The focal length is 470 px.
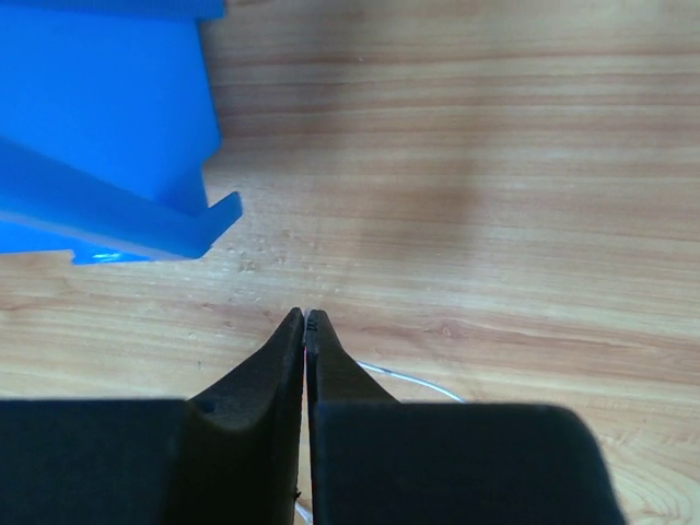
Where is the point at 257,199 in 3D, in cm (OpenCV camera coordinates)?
(-3.4, -2.3, 17.3)

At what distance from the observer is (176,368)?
215mm

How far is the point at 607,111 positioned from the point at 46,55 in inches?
5.79

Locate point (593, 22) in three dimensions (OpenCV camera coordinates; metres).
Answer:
(0.069, -0.068, 0.136)

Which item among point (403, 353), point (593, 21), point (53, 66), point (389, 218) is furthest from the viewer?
point (403, 353)

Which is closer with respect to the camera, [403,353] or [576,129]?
[576,129]

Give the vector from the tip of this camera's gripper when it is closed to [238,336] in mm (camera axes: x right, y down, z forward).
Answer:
(-35, 13, 53)

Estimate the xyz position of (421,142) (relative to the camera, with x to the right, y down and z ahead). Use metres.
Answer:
(0.023, -0.040, 0.157)

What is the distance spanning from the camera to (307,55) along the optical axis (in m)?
0.150

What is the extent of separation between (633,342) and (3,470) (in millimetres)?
195

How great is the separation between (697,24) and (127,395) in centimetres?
26.2

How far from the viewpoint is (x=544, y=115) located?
14.8 centimetres

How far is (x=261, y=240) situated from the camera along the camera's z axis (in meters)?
0.180

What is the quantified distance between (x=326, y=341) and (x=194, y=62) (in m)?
0.095

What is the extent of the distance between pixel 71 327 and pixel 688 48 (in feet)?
0.839

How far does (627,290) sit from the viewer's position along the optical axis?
0.169 m

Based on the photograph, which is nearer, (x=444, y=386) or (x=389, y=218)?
(x=389, y=218)

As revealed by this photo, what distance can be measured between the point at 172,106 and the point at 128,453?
115 mm

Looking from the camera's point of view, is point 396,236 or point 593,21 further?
point 396,236

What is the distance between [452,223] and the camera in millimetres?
167

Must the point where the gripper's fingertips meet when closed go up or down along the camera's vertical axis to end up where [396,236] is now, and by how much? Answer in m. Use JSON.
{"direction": "up", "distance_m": 0.028}

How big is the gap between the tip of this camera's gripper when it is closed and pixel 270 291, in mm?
46

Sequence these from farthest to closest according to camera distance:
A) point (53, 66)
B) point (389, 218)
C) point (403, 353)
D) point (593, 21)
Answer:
point (403, 353)
point (389, 218)
point (593, 21)
point (53, 66)

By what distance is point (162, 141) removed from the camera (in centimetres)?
11.8

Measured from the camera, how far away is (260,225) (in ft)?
0.582

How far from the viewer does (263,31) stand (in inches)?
5.83

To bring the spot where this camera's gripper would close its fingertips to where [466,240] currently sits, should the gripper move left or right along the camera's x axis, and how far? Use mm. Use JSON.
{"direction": "right", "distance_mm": 54}
